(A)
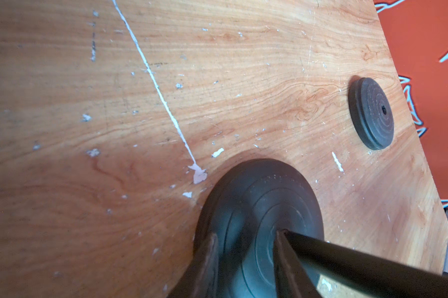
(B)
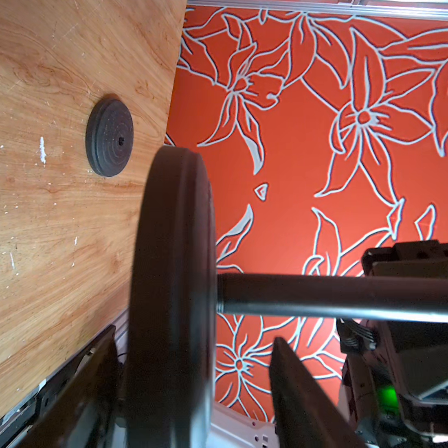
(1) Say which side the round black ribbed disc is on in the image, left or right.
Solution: left
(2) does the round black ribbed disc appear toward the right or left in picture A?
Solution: right
